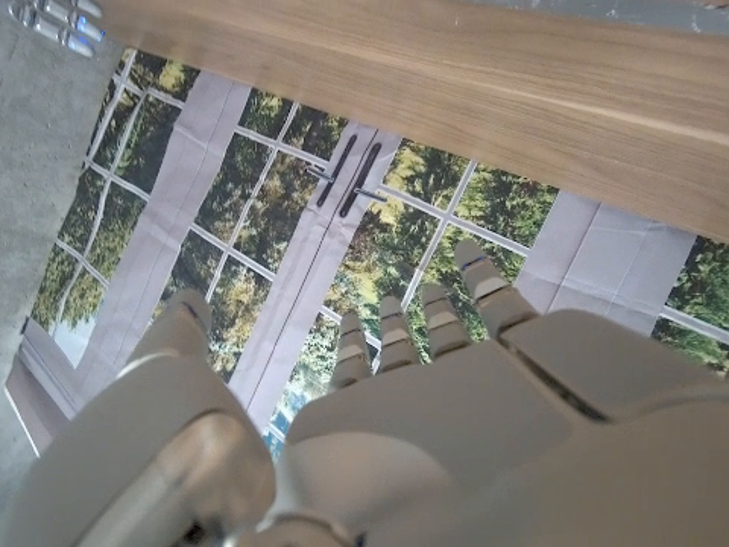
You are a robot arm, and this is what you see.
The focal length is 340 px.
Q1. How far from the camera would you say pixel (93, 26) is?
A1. Roughly 37.2 cm from the viewpoint.

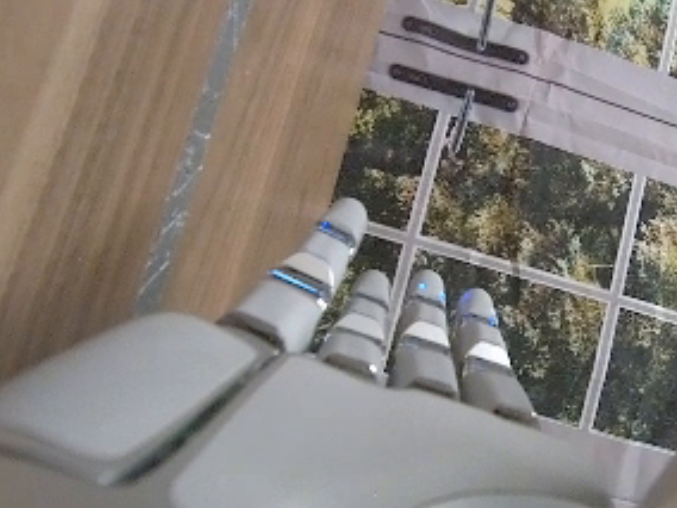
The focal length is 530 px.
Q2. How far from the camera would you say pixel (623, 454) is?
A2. Roughly 43.7 cm from the viewpoint.

